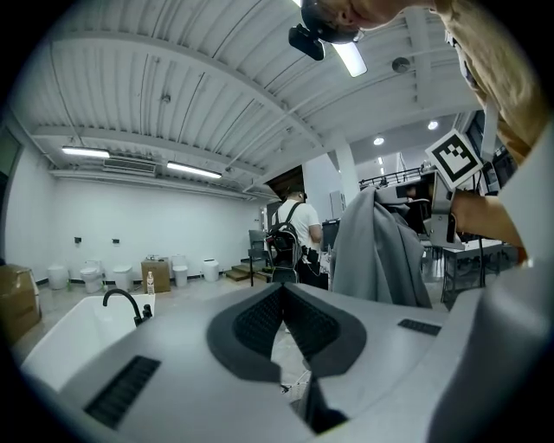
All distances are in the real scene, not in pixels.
As the crow flies, point (325, 163) to point (369, 162) is 5.36 m.
In camera coordinates, point (267, 160) has a depth of 2.90 m.
Relative to the camera, point (257, 280) sits at a depth of 3.01 m.
Point (369, 162) appears at a camera distance of 6.66 m.
Between point (241, 194) and point (200, 233), the one more in the foreground is point (200, 233).
Looking through the camera, point (221, 260) is about 3.72 m away.
